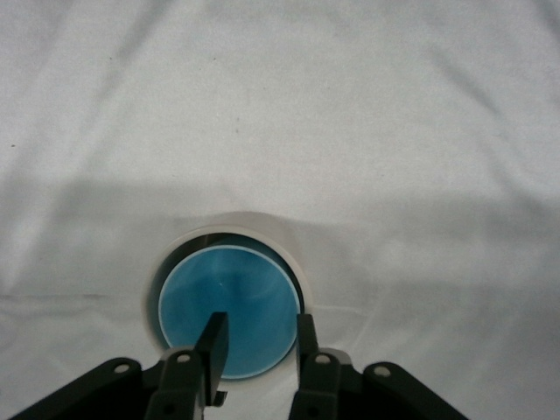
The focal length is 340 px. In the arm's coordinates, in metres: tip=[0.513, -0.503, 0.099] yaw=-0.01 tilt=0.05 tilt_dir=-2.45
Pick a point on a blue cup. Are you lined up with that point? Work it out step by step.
Blue cup: pixel (236, 276)
Where the gripper would land: (267, 313)
Gap right in the picture ≈ -0.020 m
Gap up in the picture ≈ 0.017 m
Picture right, in the arm's axes = (cos(yaw), sin(yaw)) = (cos(-0.01), sin(-0.01)) = (1.000, -0.010)
Picture up, in the arm's axes = (-sin(yaw), cos(yaw)) = (0.010, 1.000)
Move = gap right · picture right + gap up · picture up = -0.020 · (1.000, -0.010) + 0.017 · (0.010, 1.000) = (-0.020, 0.017) m
Goal = tip + move = (0.513, -0.503) + (-0.020, 0.017) = (0.493, -0.486) m
Distance to move = √((-0.020)² + 0.017²) = 0.026 m
Lined up (within 0.02 m)? 0.026 ≥ 0.02, so no
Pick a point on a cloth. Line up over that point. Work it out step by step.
Cloth: pixel (389, 127)
Where the gripper would land: (267, 313)
Gap right in the picture ≈ 0.086 m
Gap up in the picture ≈ 0.113 m
Picture right, in the arm's axes = (cos(yaw), sin(yaw)) = (cos(-0.01), sin(-0.01)) = (1.000, -0.010)
Picture up, in the arm's axes = (-sin(yaw), cos(yaw)) = (0.010, 1.000)
Move = gap right · picture right + gap up · picture up = 0.086 · (1.000, -0.010) + 0.113 · (0.010, 1.000) = (0.087, 0.112) m
Goal = tip + move = (0.513, -0.503) + (0.087, 0.112) = (0.600, -0.391) m
Distance to move = √(0.087² + 0.112²) = 0.142 m
Lined up before moving (within 0.02 m)? 0.142 ≥ 0.02, so no
